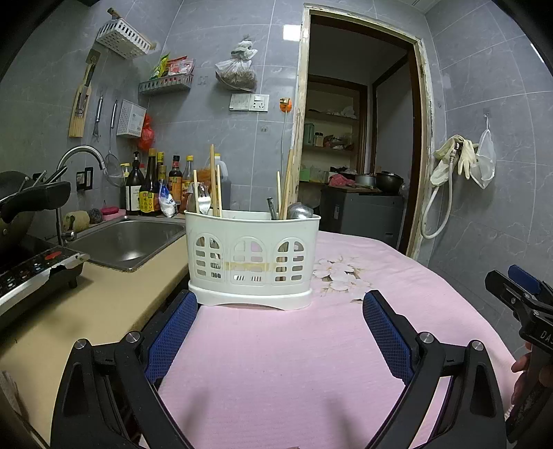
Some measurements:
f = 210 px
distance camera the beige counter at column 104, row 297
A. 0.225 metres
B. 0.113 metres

A

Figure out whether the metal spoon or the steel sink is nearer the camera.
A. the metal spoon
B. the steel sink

A

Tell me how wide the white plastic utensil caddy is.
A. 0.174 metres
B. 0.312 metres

A

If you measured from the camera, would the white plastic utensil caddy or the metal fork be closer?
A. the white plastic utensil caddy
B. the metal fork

A

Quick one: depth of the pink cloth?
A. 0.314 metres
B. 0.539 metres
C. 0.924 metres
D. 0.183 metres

D

